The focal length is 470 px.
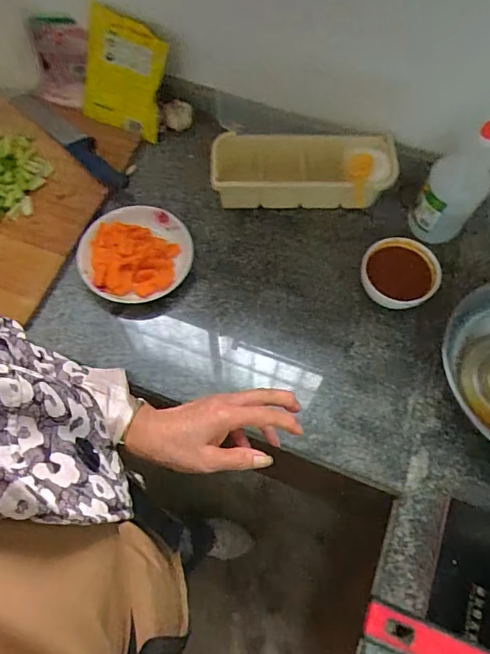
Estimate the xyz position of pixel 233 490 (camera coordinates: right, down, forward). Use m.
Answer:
(-0.033, 0.454, 1.296)

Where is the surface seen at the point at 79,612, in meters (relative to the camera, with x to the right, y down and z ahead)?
(-0.094, 0.161, 0.263)

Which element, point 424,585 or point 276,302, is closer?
point 424,585

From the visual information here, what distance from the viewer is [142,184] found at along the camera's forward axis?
0.78m

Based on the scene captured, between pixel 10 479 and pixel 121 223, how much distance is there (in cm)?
58.1

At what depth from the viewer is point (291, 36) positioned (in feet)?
2.08

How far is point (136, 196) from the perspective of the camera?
0.78m

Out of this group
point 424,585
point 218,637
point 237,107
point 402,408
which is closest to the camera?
point 424,585

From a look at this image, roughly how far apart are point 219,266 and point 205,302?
0.07 m

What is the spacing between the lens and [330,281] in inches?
29.78

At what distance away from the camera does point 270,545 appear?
1.26m

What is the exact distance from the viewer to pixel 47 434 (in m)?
0.28

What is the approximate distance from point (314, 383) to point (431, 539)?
0.818 ft

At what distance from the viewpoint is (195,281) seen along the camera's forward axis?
729 millimetres

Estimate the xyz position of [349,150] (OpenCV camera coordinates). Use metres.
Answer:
(0.175, -0.295, 0.781)

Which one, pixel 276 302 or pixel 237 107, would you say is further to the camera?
pixel 237 107

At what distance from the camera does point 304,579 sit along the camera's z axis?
4.003ft

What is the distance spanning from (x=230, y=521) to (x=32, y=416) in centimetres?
110.7

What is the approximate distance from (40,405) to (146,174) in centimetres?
59.8

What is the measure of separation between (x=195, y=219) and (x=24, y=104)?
0.39 metres

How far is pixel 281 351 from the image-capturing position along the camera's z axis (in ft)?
2.30

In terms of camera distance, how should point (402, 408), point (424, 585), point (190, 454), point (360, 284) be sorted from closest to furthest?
point (190, 454), point (424, 585), point (402, 408), point (360, 284)
